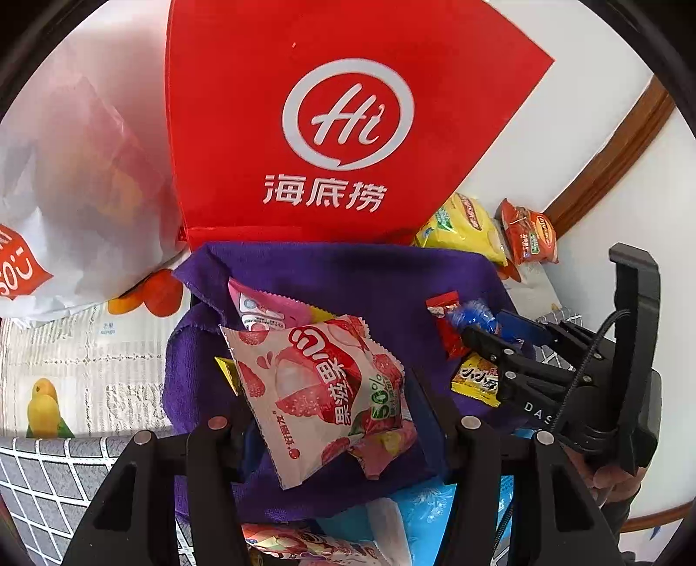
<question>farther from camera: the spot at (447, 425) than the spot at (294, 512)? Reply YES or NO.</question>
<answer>NO</answer>
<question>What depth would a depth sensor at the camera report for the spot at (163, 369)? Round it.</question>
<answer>0.17 m</answer>
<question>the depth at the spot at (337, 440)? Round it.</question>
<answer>0.09 m</answer>
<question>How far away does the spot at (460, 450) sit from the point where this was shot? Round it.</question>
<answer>0.06 m</answer>
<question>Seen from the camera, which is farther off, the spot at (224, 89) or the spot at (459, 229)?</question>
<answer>The spot at (459, 229)</answer>
